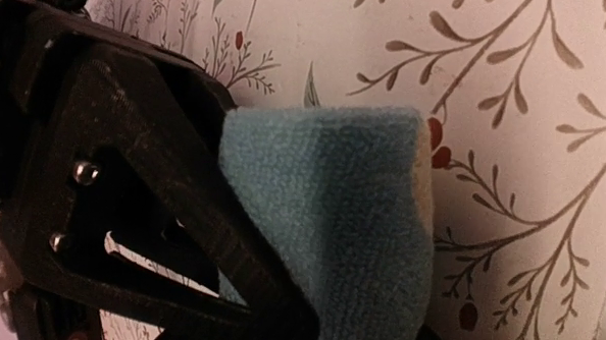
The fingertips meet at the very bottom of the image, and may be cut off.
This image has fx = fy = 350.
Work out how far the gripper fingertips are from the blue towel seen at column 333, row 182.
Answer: about 0.059m
